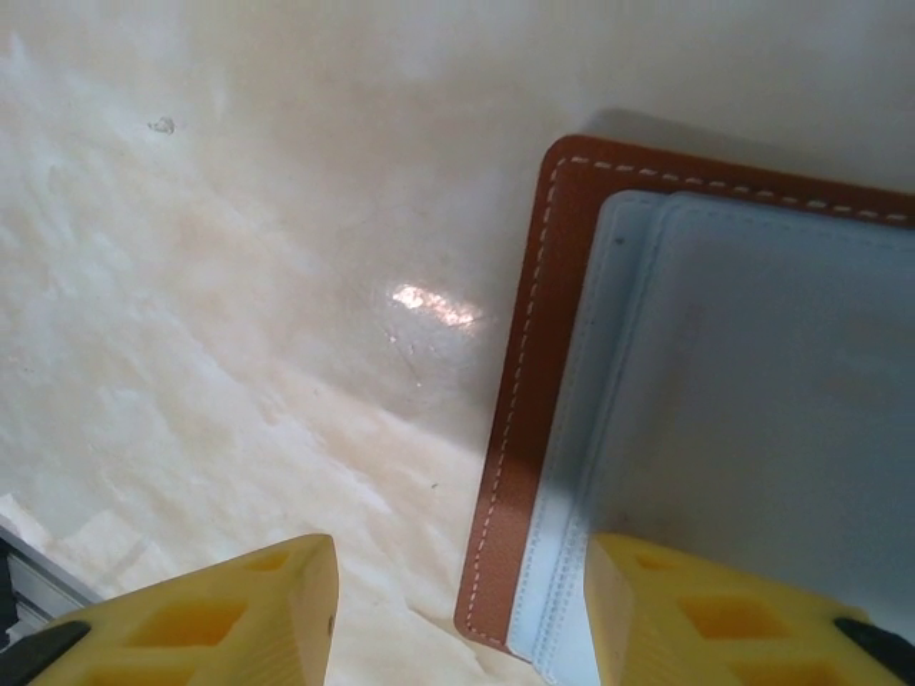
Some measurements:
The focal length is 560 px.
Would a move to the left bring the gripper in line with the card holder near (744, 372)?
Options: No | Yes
No
